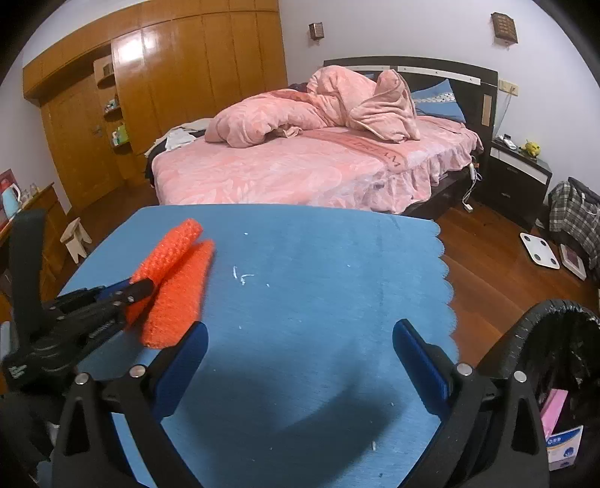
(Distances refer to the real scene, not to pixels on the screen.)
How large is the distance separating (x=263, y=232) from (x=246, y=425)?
23.2 centimetres

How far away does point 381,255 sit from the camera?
25.0 centimetres

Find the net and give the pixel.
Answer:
[176,278]

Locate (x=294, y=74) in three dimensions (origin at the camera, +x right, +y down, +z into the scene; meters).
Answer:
(-0.087, -2.608, 2.550)

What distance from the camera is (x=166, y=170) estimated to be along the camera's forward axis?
79.5 centimetres

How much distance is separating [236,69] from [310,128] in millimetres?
2438

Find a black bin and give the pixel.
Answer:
(540, 338)

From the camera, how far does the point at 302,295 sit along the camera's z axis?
0.221 m

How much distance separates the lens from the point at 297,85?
1528 mm

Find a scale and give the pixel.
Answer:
(540, 250)

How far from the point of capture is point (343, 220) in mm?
306

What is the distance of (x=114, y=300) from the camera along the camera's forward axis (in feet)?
0.433

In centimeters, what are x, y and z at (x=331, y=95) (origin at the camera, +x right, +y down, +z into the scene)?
(15.4, -79.9, 93.3)

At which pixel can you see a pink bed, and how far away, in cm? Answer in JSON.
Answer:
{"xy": [300, 165], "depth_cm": 62.8}

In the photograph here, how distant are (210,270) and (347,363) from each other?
0.183 metres

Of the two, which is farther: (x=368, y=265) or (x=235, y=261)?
(x=235, y=261)

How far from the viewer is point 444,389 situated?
56 mm

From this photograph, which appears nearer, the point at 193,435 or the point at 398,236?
the point at 193,435

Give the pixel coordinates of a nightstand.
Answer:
(518, 180)

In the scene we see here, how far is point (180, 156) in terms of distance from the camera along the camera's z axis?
36.72 inches

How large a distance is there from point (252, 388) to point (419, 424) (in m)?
0.131

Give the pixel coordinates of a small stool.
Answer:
[74, 238]

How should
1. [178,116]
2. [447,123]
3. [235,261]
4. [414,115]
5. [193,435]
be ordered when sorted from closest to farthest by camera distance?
[193,435], [235,261], [414,115], [447,123], [178,116]
